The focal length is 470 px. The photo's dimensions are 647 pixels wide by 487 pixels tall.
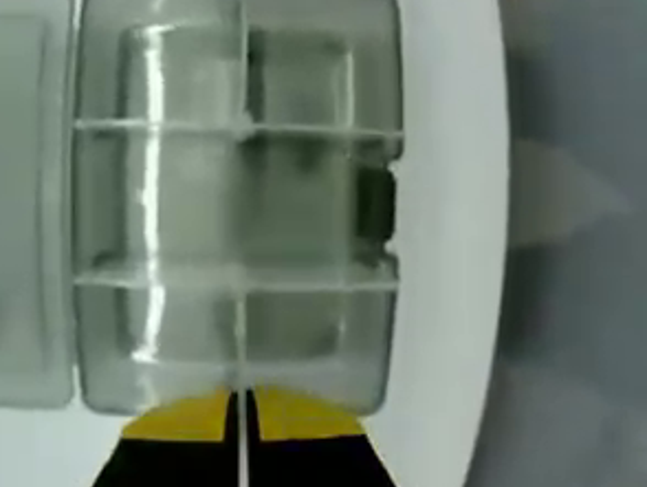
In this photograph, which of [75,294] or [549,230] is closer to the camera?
[75,294]

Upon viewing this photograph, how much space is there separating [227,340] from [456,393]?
0.13 meters

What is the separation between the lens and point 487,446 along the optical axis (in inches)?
10.28

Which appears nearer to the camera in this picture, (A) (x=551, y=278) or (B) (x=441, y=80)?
(B) (x=441, y=80)

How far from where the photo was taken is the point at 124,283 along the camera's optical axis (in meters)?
0.14

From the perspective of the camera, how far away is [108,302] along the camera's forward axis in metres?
0.18

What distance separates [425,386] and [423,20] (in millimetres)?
183

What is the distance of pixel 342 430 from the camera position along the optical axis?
0.299 feet

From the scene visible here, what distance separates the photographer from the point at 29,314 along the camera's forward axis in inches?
5.92

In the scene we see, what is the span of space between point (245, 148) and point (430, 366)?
0.14 meters

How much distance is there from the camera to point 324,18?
0.17 metres

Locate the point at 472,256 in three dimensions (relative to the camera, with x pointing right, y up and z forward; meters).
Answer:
(0.076, -0.008, 0.230)

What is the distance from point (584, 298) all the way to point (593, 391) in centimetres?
5.2

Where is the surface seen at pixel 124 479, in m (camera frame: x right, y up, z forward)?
(-0.032, -0.042, 0.068)

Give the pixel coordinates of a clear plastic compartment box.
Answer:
[240,195]

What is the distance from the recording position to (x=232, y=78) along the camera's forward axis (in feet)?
0.63

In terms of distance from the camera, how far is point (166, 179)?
0.19 metres

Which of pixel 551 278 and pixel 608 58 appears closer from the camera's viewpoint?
pixel 608 58
